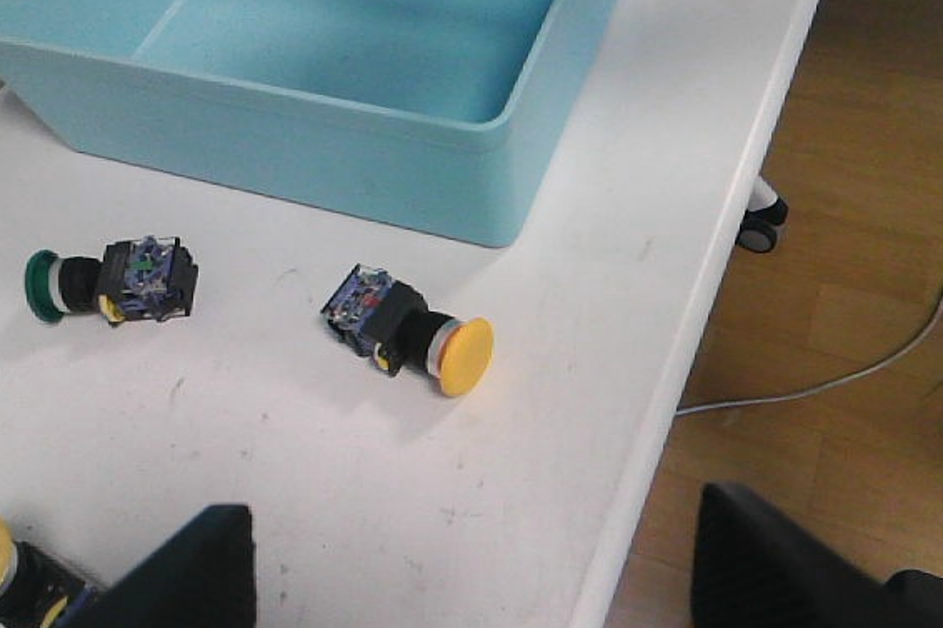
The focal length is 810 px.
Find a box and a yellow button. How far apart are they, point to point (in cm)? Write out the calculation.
Box: pixel (390, 82), depth ≈ 49.1 cm
Yellow button: pixel (469, 348), depth ≈ 36.8 cm
Offset in the image plane ≈ 16.2 cm
Depth offset = 49.1 − 36.8 = 12.3 cm
Distance = √(offset in the image plane² + depth offset²) = √(16.2² + 12.3²) = 20.3 cm
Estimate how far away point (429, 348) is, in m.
0.37
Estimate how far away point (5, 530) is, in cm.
31.2
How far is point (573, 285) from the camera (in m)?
0.41
